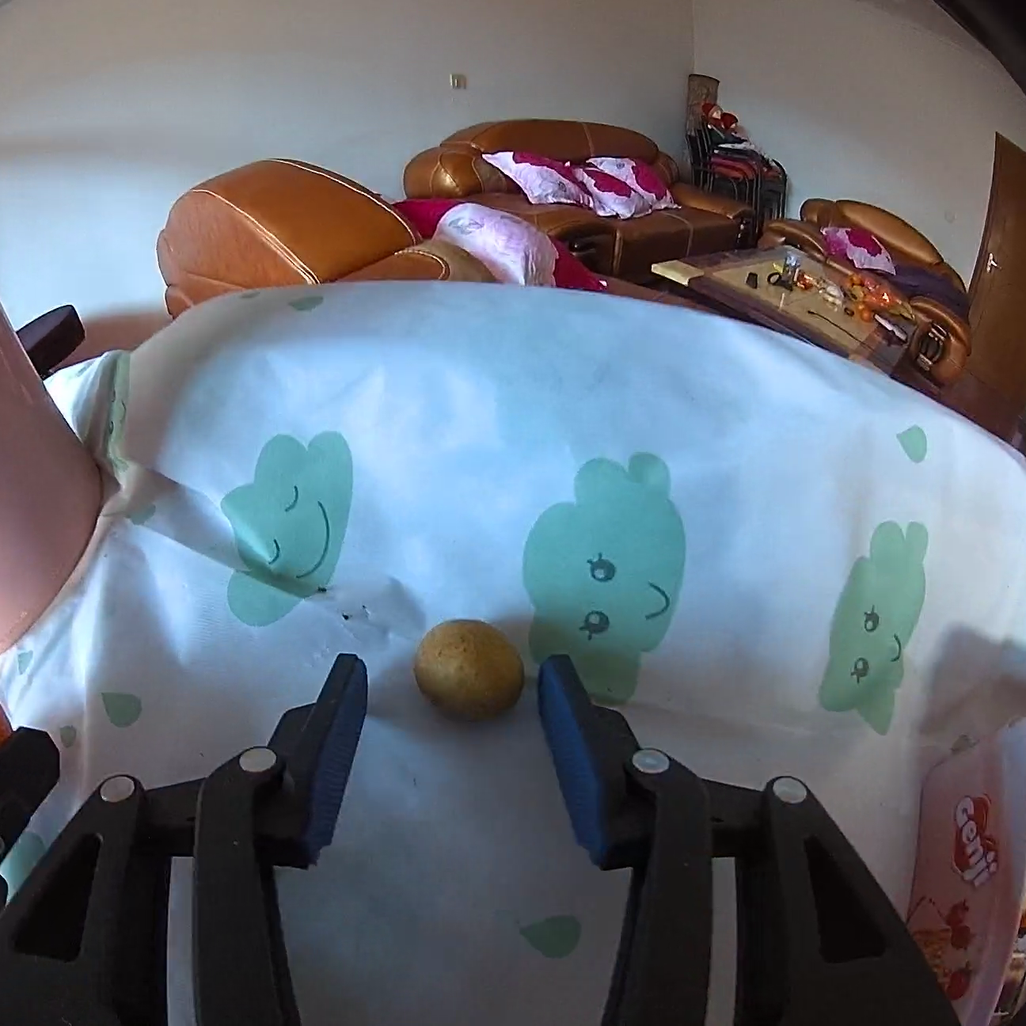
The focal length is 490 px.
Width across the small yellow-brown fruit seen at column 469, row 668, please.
Roughly 2.8 centimetres
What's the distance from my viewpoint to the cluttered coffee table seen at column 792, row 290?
Roughly 114.6 centimetres
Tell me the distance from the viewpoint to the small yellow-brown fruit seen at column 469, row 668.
Roughly 11.2 centimetres
